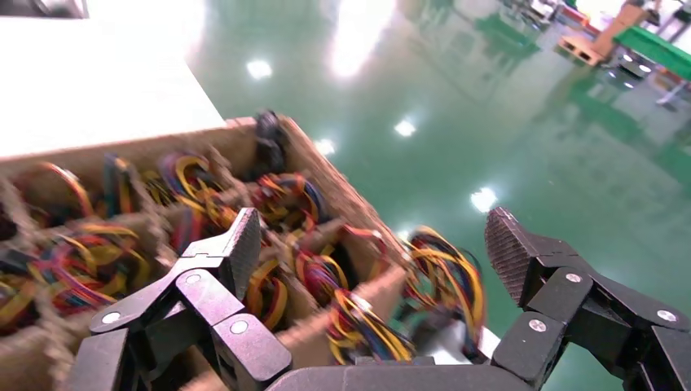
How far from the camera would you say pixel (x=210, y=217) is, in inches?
I'd estimate 12.5 inches.

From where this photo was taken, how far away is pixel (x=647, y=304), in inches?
The depth is 3.6 inches.

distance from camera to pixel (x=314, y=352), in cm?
Its depth is about 30.4 centimeters.

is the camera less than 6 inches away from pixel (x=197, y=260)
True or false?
true

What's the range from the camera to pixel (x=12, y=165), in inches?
11.9 inches.

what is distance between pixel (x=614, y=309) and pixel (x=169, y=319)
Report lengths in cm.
I get 11.8 centimeters.

